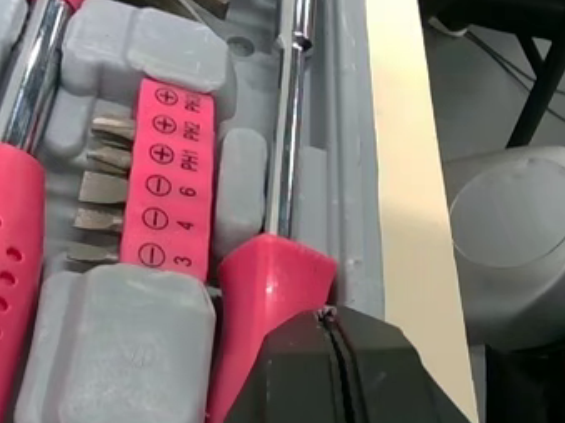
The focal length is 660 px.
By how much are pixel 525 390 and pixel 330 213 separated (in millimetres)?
180

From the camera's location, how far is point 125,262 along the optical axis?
11.4 cm

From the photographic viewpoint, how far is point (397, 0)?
220 mm

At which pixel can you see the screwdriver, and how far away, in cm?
(272, 277), 11.2 cm

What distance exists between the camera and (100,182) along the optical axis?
0.125 metres

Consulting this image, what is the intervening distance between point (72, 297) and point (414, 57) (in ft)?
0.449

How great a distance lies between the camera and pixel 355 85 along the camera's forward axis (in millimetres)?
157

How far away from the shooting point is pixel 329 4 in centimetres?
17.4

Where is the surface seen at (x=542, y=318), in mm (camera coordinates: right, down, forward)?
(106, 44, 266)

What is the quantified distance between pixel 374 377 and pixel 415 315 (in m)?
0.080

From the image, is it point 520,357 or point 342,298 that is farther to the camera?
point 520,357

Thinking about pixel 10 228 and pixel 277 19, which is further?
pixel 277 19

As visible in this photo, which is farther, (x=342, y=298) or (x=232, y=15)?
(x=232, y=15)

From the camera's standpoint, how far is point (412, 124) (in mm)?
186

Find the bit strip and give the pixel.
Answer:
(145, 209)

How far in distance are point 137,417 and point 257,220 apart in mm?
46

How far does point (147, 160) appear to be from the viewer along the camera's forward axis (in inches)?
4.99

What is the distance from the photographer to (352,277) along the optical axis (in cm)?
12.4

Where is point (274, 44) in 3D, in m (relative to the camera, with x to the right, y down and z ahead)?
(-0.002, -0.039, 0.160)
